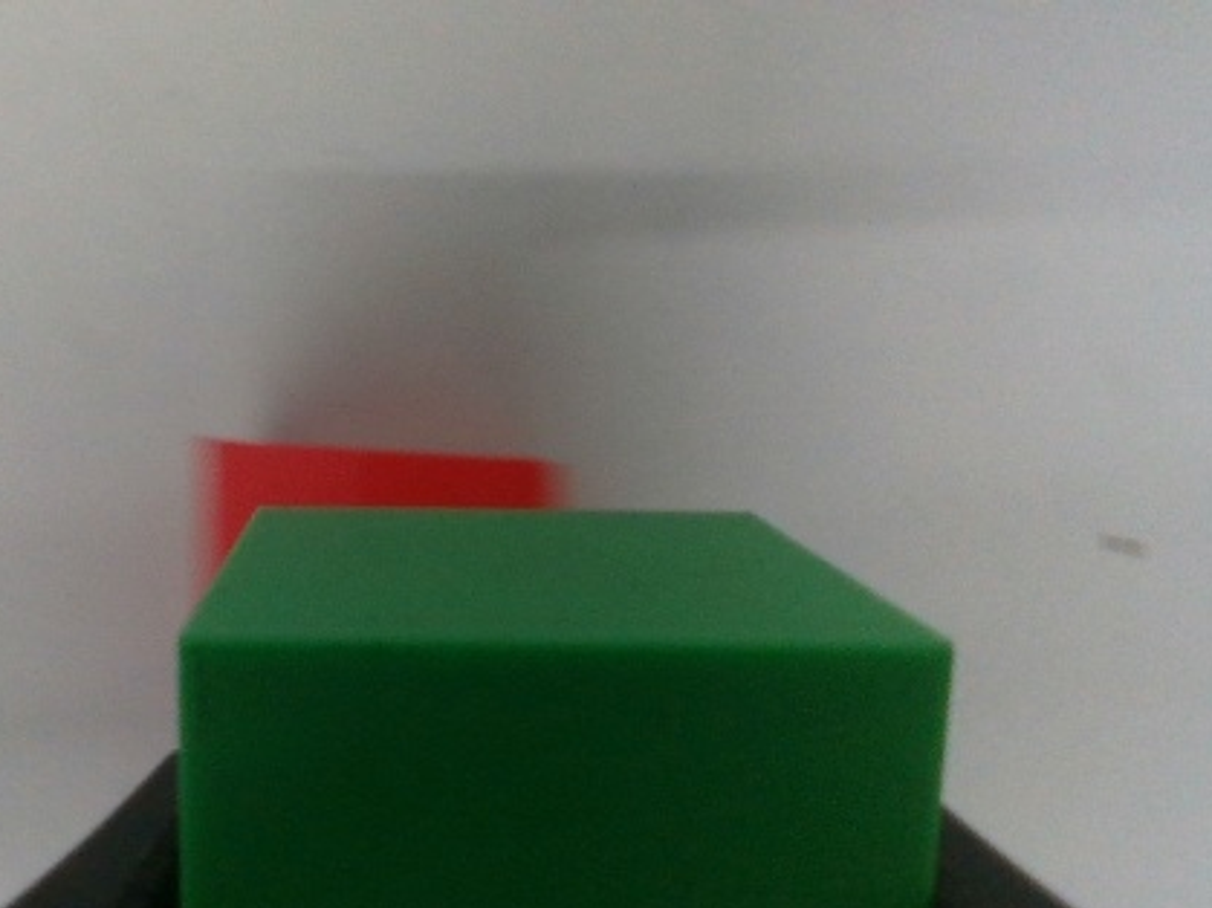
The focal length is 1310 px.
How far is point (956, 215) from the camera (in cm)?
23.3
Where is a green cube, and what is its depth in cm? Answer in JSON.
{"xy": [562, 727], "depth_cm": 9.3}
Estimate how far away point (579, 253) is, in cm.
23.2
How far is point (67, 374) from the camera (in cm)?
23.1
